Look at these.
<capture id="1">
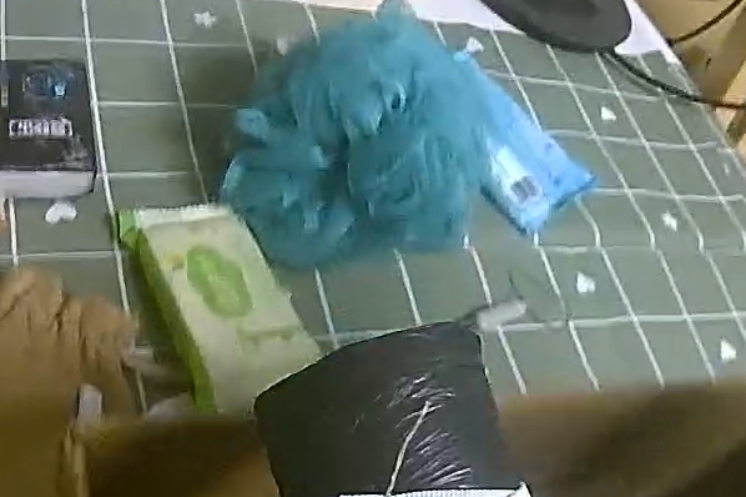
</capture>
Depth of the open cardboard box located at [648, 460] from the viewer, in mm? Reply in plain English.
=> Looking through the camera, the open cardboard box located at [648, 460] is about 326 millimeters away.
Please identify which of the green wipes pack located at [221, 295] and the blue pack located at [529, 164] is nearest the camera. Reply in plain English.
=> Checking the green wipes pack located at [221, 295] against the blue pack located at [529, 164], the one with less depth is the green wipes pack.
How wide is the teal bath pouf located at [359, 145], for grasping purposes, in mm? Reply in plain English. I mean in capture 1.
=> A gripper closing on the teal bath pouf located at [359, 145] needs an opening of about 115 millimeters.
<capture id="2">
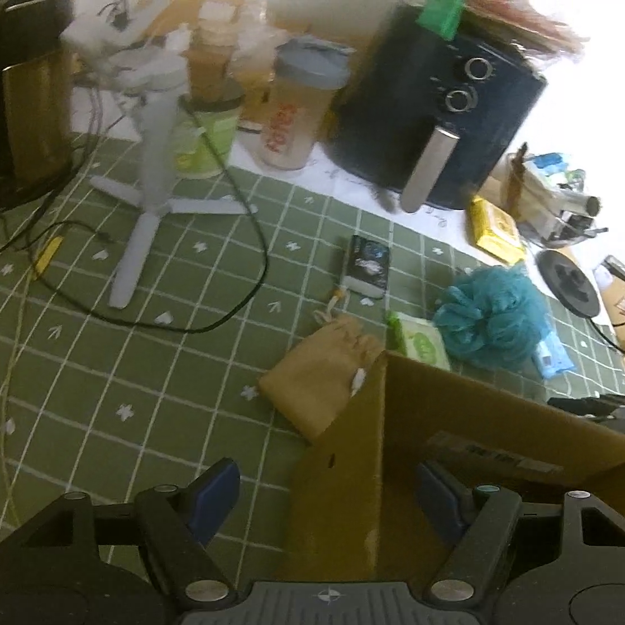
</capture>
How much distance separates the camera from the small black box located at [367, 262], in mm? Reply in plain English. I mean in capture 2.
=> The range from the camera to the small black box located at [367, 262] is 458 millimeters.
